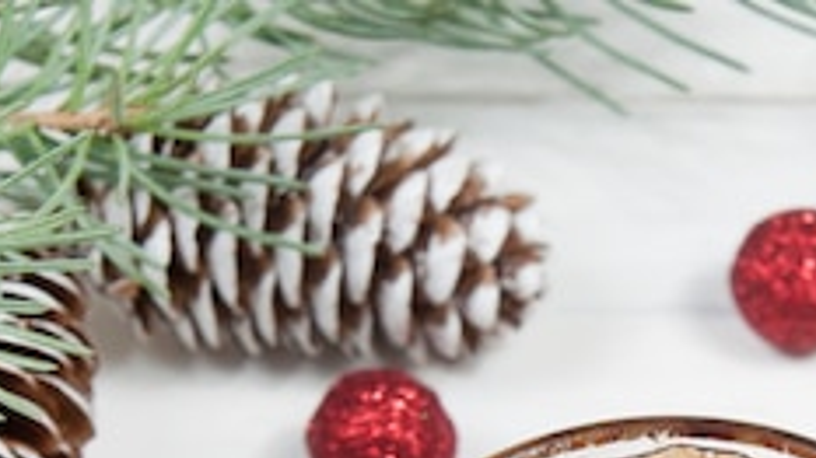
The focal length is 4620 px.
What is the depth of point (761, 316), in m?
0.583
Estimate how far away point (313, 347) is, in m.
0.583
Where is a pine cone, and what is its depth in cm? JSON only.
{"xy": [330, 239], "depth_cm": 57.2}
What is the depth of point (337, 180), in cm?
57.0
